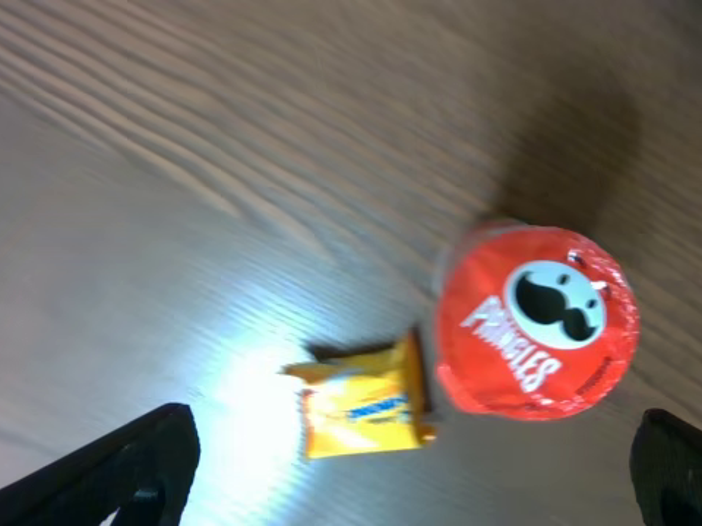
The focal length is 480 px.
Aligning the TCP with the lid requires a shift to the right.
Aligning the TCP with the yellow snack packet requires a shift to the left.
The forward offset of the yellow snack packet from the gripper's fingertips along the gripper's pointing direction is 12.0 cm.
